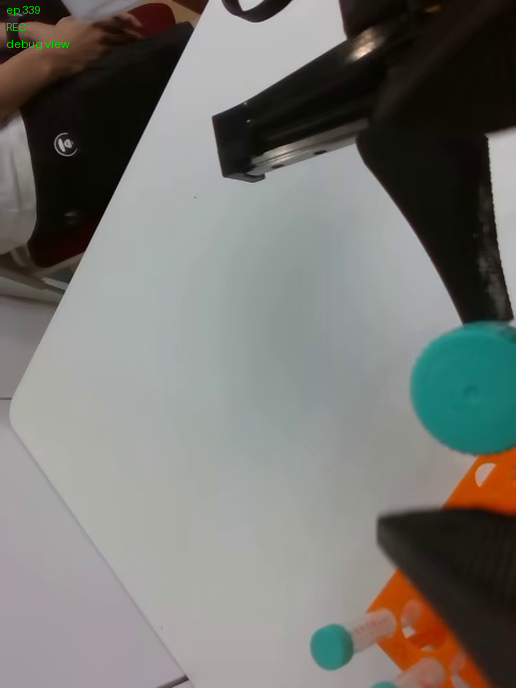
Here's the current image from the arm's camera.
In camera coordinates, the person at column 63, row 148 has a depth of 98.7 cm.
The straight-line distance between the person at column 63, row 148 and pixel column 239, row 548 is 71.8 cm.
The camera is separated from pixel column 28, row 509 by 59.1 cm.
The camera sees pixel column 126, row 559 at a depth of 57.1 cm.
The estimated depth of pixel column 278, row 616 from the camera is 46.5 cm.
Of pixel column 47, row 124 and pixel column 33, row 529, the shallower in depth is pixel column 33, row 529.
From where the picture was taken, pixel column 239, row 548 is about 49.6 cm away.
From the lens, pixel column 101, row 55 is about 99.2 cm away.
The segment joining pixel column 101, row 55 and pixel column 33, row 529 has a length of 72.7 cm.
